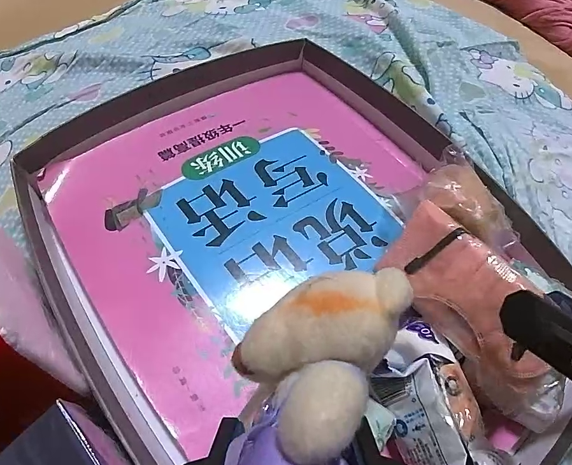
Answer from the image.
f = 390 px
[request] Not the pixel distance, the real one: how far is the shallow box at column 173, row 93 from the surface at column 300, row 81?
[reply] That's roughly 9.5 cm.
[request] Let me know the depth of the surface at column 279, row 412.
[reply] Looks like 8.5 cm.
[request] Which is closer to the camera if you compare the surface at column 118, row 218 and the surface at column 300, row 81?
[reply] I'd say the surface at column 118, row 218.
[request] what is distance of the shallow box at column 173, row 93 to the camera
[reply] The shallow box at column 173, row 93 sits about 25.2 cm away.
[request] From the camera's point of view, is the surface at column 221, row 384 more than 31 cm away? Return a boolean.
[reply] false
